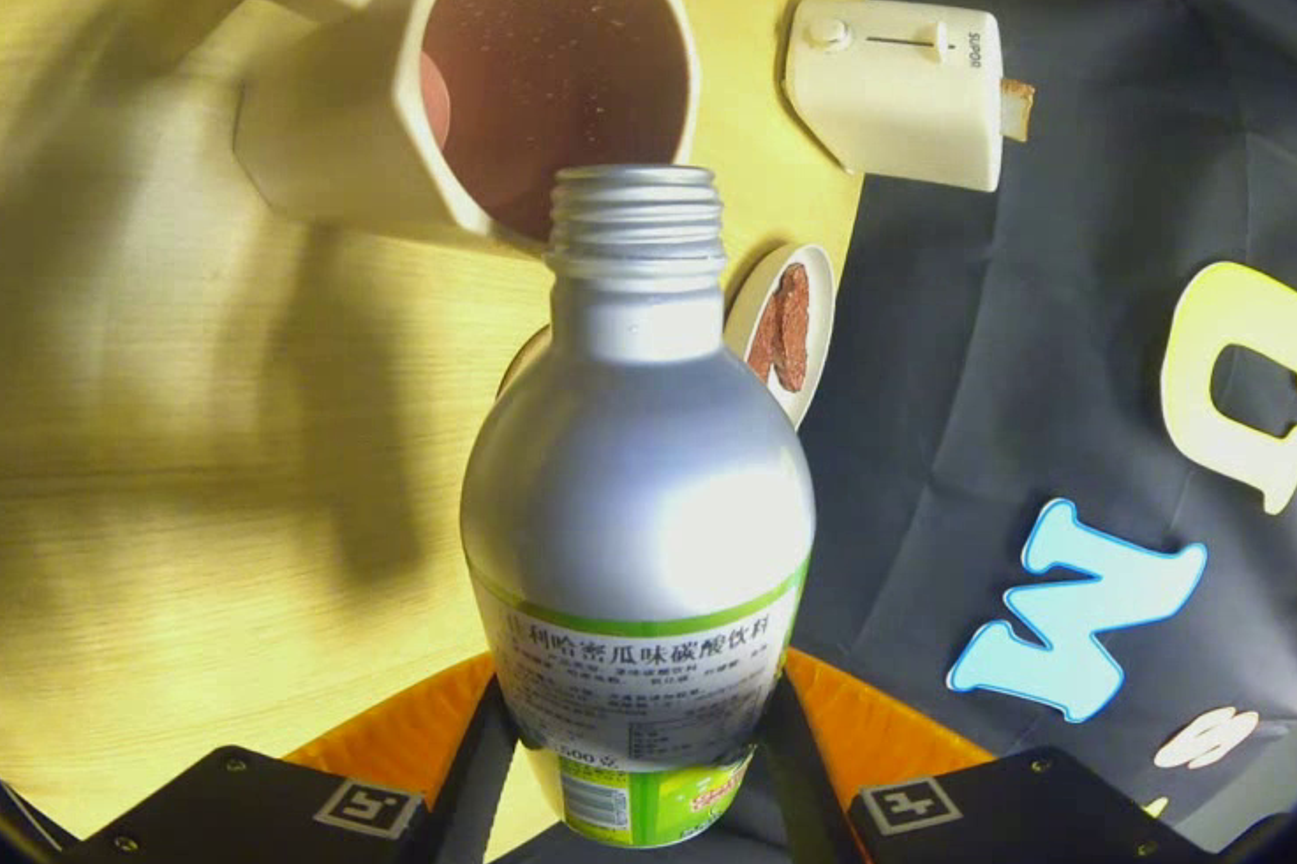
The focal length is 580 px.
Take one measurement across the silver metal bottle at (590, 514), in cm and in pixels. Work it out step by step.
Real size ≈ 5.8 cm
Edge pixels: (464, 548), (804, 458)
Apparent size = √((804 − 464)² + (548 − 458)²) = 352 px
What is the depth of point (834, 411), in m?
0.695
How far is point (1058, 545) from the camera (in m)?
0.554
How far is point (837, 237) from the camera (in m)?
0.540
